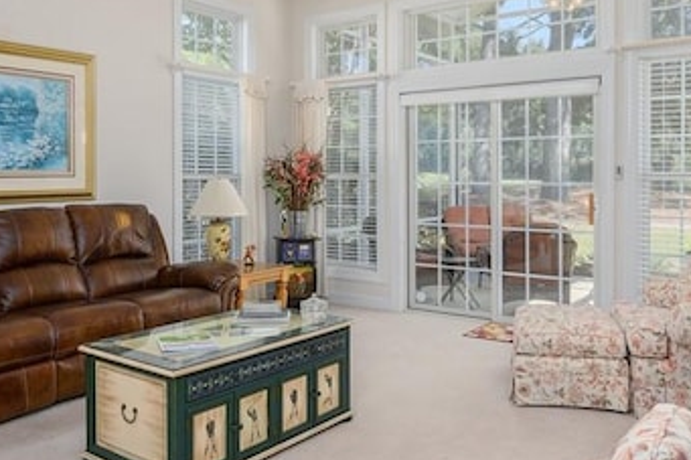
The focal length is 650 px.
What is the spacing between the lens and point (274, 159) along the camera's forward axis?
648 centimetres

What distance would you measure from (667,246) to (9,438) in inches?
174

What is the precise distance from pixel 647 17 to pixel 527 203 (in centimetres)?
171

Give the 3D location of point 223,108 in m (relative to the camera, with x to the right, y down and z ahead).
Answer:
(-1.15, -1.16, 6.06)

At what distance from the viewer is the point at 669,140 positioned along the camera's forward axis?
4.81m

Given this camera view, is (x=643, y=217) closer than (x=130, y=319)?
No

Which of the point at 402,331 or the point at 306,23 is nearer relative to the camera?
the point at 402,331

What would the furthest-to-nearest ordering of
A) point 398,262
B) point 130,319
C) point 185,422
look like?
point 398,262 > point 130,319 > point 185,422

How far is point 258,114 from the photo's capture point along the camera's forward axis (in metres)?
6.27

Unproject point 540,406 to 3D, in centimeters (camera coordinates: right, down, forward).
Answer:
(107, 96, 371)

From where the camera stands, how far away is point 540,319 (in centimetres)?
387

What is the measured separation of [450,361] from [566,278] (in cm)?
144

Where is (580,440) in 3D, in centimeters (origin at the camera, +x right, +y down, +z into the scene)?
(112, 100, 324)

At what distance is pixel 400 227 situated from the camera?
6.14 meters

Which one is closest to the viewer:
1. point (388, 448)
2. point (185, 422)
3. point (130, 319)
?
point (185, 422)

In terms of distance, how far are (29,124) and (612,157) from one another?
14.1 feet

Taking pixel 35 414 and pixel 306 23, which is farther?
pixel 306 23

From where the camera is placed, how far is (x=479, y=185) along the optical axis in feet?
18.9

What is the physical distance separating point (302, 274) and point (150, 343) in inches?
118

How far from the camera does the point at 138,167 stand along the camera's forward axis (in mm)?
5277

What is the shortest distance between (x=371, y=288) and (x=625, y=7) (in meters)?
3.31

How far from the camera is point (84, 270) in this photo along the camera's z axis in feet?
14.4

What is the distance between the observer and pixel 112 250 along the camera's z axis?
4.59 metres
